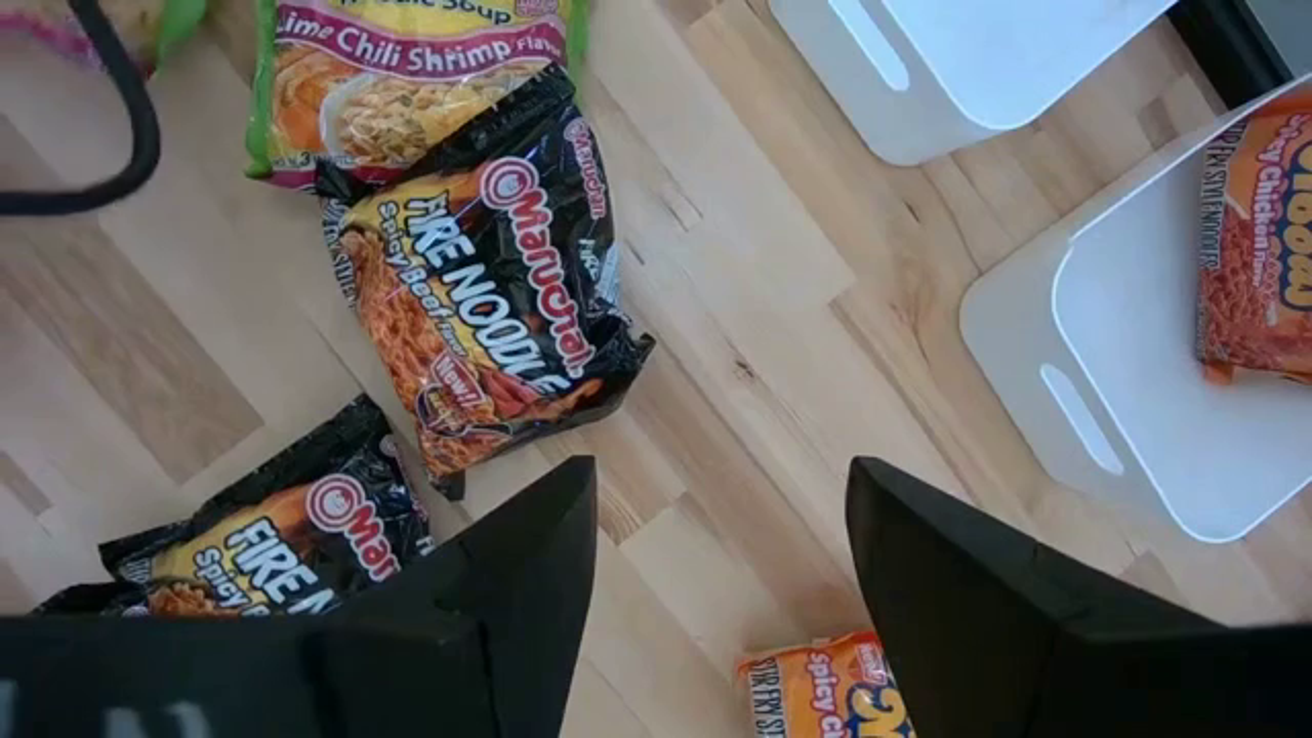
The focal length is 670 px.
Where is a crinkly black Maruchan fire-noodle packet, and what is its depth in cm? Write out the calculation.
Location: (476, 255)
Edge pixels: (439, 146), (561, 428)
Span in pixels = sqrt((561 - 439)^2 + (428 - 146)^2) = 307 px
Real span ≈ 12.6 cm
Distance from the camera = focal length * real span / span in pixels = 670 * 12.6 / 307 = 27.5 cm
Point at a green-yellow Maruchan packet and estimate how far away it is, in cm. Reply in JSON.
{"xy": [380, 70], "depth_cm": 26.8}
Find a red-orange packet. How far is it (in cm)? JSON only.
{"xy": [823, 687], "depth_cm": 29.4}
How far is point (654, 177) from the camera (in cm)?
32.1
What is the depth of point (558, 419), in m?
0.274
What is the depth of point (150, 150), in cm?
28.8
